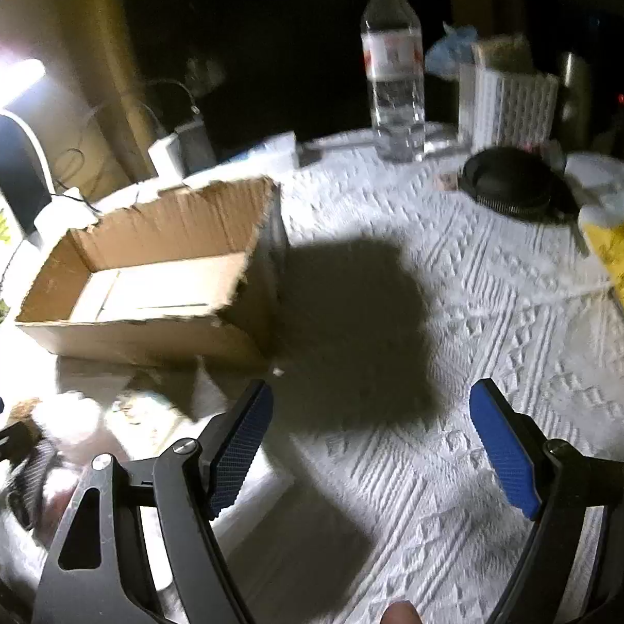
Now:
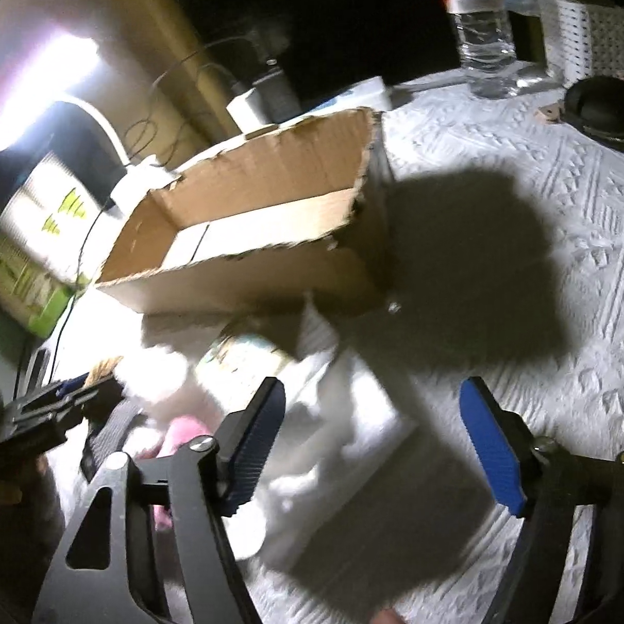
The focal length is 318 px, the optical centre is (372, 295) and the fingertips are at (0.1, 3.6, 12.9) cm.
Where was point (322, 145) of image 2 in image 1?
[225, 209]
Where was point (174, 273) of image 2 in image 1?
[86, 326]
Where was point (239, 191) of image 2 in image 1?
[149, 243]
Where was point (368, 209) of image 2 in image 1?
[251, 287]
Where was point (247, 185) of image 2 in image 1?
[156, 238]
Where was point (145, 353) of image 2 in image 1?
[59, 397]
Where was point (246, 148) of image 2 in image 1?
[158, 204]
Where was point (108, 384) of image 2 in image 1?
[28, 423]
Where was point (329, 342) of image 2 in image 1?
[218, 403]
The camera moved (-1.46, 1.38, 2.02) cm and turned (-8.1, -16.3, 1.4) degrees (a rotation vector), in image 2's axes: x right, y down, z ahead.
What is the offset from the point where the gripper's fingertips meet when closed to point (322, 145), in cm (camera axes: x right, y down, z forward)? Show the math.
In image 1: (225, 209)
Lens distortion: too large to triangulate
Depth ≈ 21.9 cm
Right of the camera ≈ -3.7 cm
Down from the camera ≈ -11.3 cm
Offset = (right, down, depth) - fingertips = (-3.7, -11.3, 21.9) - (0.1, 3.6, 12.9) = (-3.8, -14.9, 9.0) cm
Between the fingers? no
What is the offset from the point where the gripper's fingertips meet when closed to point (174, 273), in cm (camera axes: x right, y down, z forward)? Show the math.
In image 1: (86, 326)
Lens distortion: too large to triangulate
Depth ≈ 15.8 cm
Right of the camera ≈ -11.4 cm
Down from the camera ≈ -1.3 cm
Offset = (right, down, depth) - fingertips = (-11.4, -1.3, 15.8) - (0.1, 3.6, 12.9) = (-11.5, -4.9, 2.9) cm
Between the fingers? no
